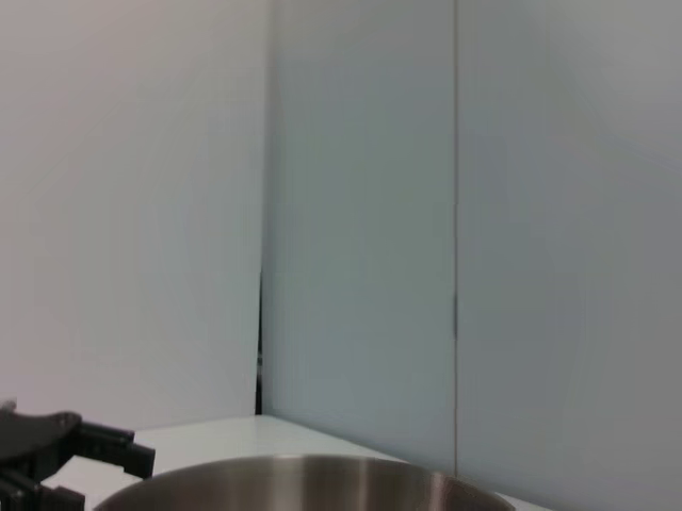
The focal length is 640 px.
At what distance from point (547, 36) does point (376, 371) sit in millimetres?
437

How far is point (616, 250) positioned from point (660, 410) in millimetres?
142

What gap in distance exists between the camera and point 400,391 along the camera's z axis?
794 millimetres

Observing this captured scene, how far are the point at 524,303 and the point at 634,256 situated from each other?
4.83 inches

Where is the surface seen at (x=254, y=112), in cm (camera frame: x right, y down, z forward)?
(-14.3, -22.1, 98.7)

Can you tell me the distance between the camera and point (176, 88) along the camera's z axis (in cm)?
90.4

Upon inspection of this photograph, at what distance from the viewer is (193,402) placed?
93.1 centimetres

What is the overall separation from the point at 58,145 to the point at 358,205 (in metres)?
0.381

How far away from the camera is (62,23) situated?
801 mm

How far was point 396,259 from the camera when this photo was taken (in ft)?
2.626

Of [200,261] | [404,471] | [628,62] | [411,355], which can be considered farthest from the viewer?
[200,261]

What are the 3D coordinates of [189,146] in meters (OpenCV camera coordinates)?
(-0.225, -0.157, 0.918)

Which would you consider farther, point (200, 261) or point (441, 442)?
point (200, 261)

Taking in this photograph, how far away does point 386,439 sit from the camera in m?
0.812

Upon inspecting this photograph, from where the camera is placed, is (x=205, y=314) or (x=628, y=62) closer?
(x=628, y=62)

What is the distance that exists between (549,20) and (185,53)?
50.5 cm

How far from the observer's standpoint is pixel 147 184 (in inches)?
34.55

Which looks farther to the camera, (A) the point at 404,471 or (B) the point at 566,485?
(B) the point at 566,485

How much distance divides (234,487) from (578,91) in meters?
0.469

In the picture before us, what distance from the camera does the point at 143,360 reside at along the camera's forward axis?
88.1 cm

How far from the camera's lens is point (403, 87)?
0.797 metres

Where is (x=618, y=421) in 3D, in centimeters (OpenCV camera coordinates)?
(24.2, 14.7, 58.4)

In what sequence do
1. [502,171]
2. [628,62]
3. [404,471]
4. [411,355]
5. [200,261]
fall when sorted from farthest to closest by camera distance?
1. [200,261]
2. [411,355]
3. [502,171]
4. [628,62]
5. [404,471]
